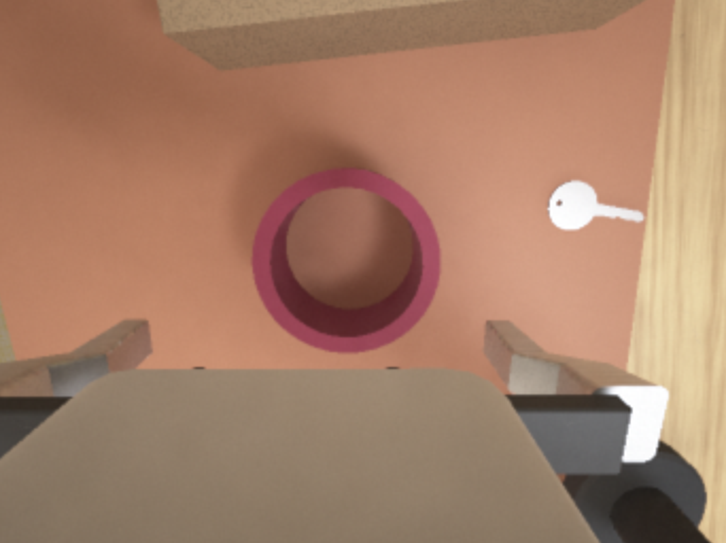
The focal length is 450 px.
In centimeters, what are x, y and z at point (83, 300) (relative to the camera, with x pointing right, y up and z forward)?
(-17.2, -1.9, 27.8)

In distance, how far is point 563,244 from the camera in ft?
0.881

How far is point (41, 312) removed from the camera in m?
0.280

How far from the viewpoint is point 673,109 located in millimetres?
251

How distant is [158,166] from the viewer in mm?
260

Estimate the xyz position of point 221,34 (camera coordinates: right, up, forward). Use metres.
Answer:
(-0.057, 0.096, 0.187)

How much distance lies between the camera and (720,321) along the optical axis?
0.916ft

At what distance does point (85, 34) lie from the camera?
0.245 metres

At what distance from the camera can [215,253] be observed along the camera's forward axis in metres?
0.271

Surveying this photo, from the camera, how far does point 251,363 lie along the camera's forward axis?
11.30 inches

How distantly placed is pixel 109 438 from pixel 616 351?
0.302 metres

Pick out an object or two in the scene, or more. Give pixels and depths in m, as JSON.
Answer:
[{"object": "key", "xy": [580, 206], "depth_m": 0.260}]

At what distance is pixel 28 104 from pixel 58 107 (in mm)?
16
